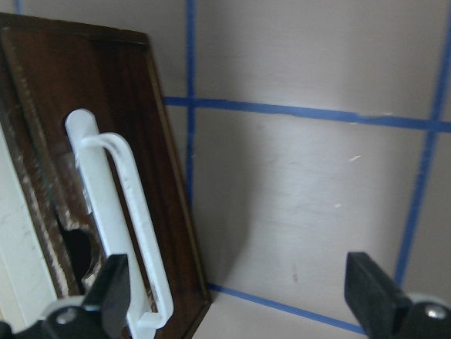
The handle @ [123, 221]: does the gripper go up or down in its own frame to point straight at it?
The gripper should go down.
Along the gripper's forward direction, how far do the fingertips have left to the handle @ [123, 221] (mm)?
Close to 133 millimetres.
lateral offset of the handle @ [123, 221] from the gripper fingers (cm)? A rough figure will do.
Roughly 9 centimetres to the left.
